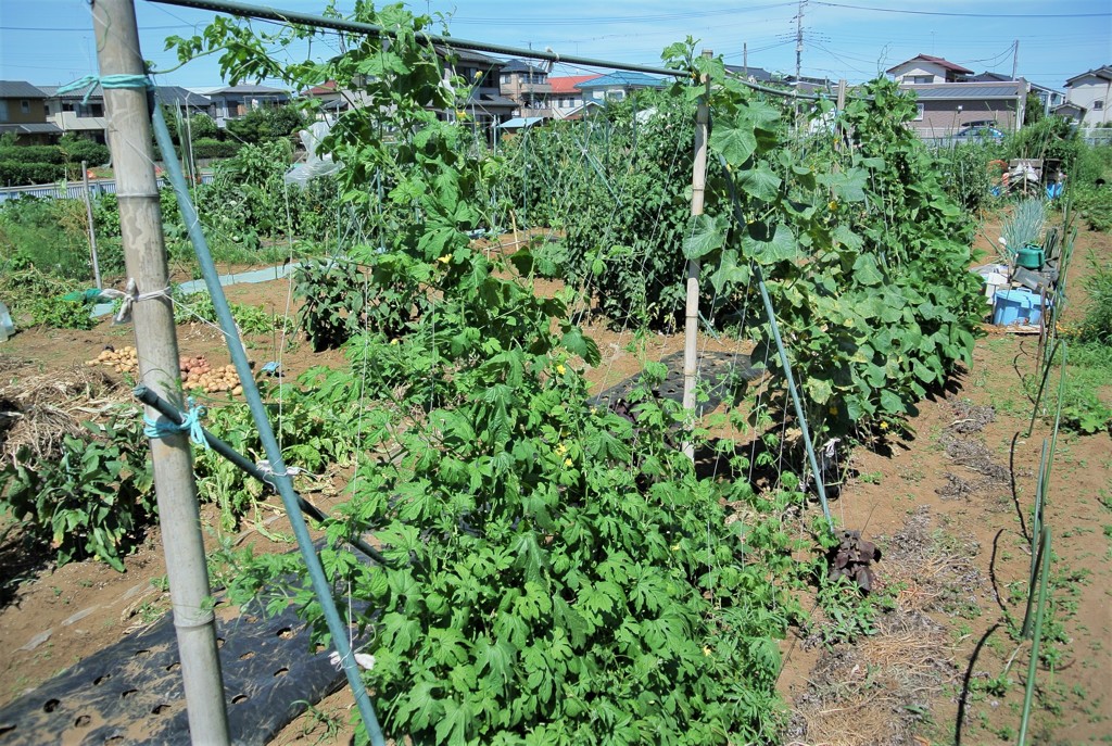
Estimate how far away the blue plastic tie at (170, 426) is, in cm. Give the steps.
Edge pixels: (143, 419), (204, 431)
Real size ≈ 12.9 cm
Apparent size = √((204 - 143)² + (431 - 419)²) = 62 px
Focal length ≈ 800 px
Depth = focal length × real size / apparent size = 800 × 12.9 / 62 = 166.5 cm
